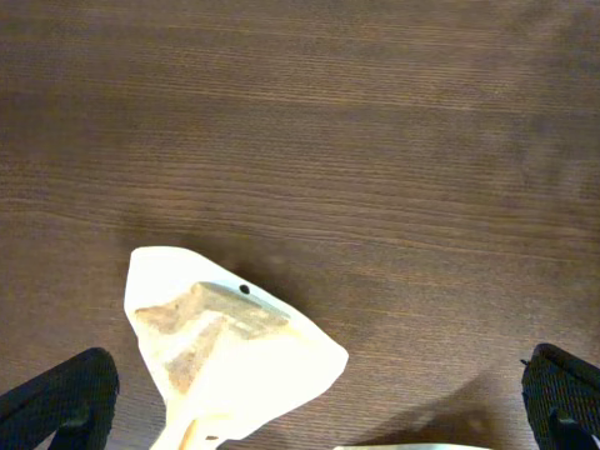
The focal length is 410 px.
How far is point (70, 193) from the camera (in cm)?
31.5
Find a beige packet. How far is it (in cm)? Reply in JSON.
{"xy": [241, 358], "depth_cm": 23.3}
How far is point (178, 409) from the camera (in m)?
0.225
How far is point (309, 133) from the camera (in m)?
0.305
